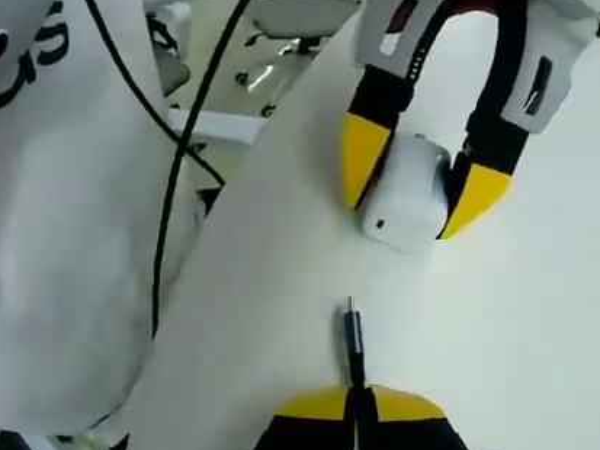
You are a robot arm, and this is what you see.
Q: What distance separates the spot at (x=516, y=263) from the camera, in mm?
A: About 150 millimetres
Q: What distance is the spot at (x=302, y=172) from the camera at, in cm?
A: About 17.9 centimetres
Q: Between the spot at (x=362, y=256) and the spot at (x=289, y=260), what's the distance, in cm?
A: About 3.7 centimetres
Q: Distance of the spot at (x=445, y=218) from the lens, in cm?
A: About 13.2 centimetres
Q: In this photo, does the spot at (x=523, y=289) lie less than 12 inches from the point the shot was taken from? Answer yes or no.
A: Yes
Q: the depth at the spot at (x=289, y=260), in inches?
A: About 5.9 inches
